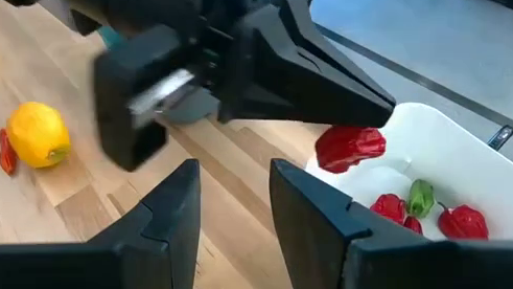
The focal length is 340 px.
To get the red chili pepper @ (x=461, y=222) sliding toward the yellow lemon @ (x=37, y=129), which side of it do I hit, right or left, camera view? right
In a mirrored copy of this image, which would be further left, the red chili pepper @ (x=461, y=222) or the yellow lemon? the red chili pepper
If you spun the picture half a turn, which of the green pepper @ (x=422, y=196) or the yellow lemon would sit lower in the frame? the yellow lemon
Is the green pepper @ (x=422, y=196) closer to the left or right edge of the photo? right
